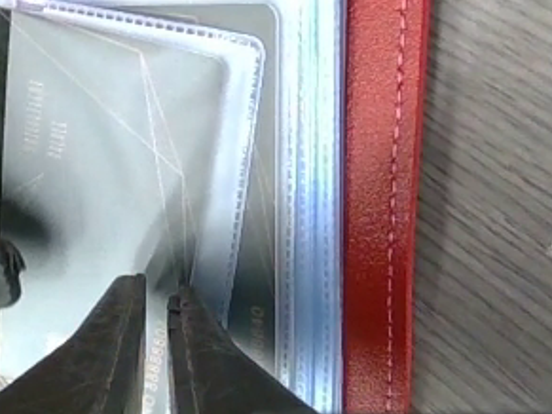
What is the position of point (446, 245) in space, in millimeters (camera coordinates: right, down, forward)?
(29, 7, 132)

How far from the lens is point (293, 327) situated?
140mm

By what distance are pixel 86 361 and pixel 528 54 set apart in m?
0.081

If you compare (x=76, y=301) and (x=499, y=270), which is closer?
(x=499, y=270)

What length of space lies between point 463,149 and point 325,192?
0.024 meters

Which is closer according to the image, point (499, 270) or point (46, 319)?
point (499, 270)

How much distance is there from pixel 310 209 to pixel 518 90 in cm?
3.9

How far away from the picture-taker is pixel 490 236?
0.421 ft

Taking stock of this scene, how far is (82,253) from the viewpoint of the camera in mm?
160

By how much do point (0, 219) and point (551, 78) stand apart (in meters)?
0.118

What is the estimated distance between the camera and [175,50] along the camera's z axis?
14.2 centimetres

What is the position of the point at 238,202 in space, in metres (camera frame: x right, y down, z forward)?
(-0.007, -0.001, 0.140)

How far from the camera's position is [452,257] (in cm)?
13.2

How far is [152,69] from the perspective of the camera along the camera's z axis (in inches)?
5.70

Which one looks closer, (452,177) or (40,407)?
(40,407)

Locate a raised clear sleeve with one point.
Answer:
(128,133)

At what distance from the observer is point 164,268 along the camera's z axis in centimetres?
15.1

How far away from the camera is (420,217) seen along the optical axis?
0.438 ft
